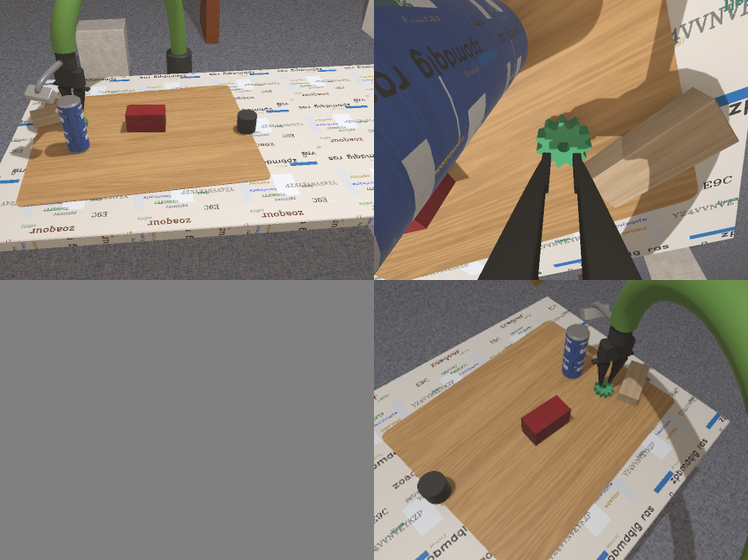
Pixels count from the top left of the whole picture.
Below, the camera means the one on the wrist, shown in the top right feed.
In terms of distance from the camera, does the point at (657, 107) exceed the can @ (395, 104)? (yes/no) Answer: yes
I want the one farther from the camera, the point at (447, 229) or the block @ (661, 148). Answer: The point at (447, 229) is the farther one.
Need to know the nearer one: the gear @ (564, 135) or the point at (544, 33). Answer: The point at (544, 33) is in front.
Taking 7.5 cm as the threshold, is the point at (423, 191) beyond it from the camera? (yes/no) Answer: no
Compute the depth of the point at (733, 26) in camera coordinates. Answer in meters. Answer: Around 0.120 m.
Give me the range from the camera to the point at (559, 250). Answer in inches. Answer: Roughly 11.8 in from the viewpoint.
